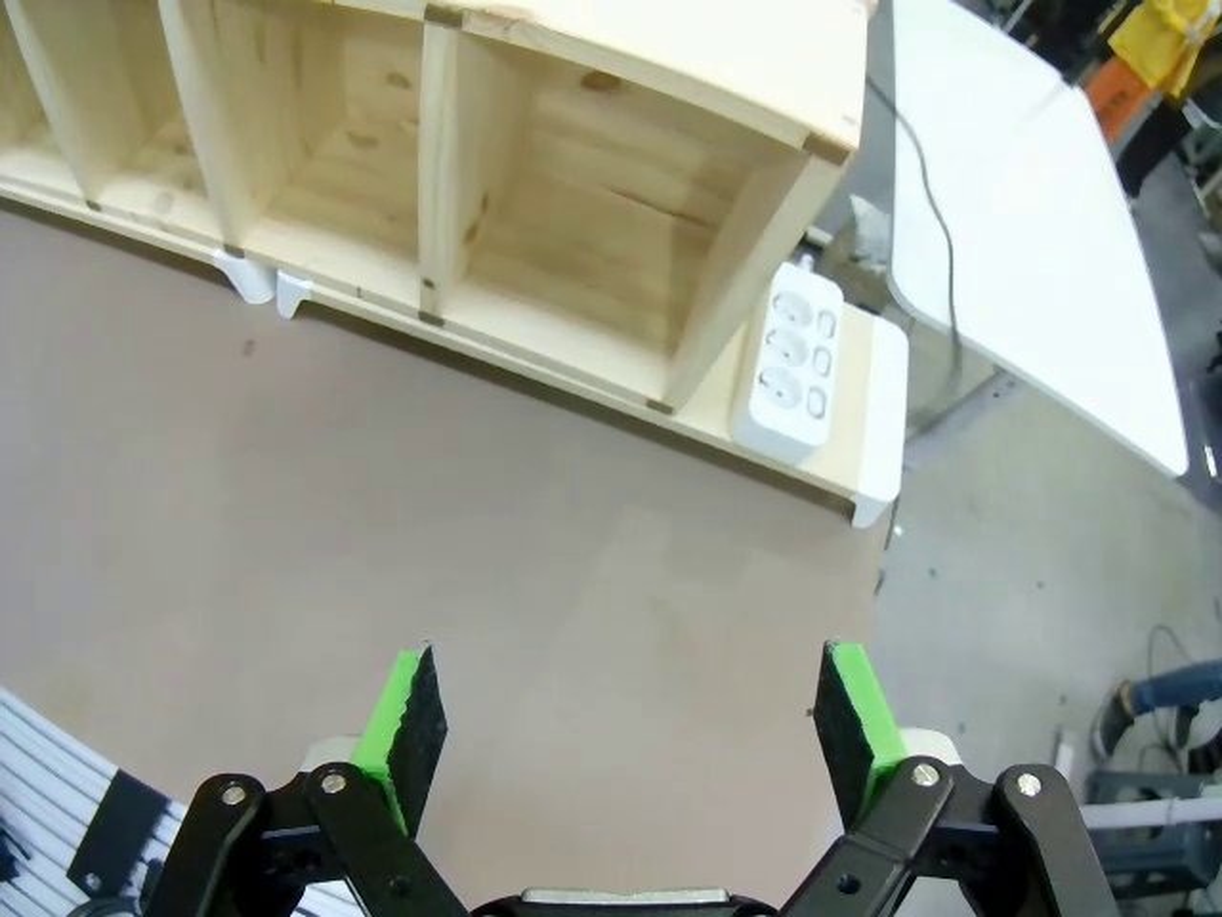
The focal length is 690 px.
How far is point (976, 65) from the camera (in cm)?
111.2
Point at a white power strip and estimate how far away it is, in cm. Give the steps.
Location: (791, 348)
Endpoints: (743, 356), (836, 372)
Size in the image = sqrt((836 - 743)^2 + (372 - 356)^2) = 94 px
Real size ≈ 7.8 cm
Depth = focal length * real size / size in the image = 690 * 7.8 / 94 = 57.3 cm
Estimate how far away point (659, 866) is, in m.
0.452
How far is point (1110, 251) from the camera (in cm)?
96.8
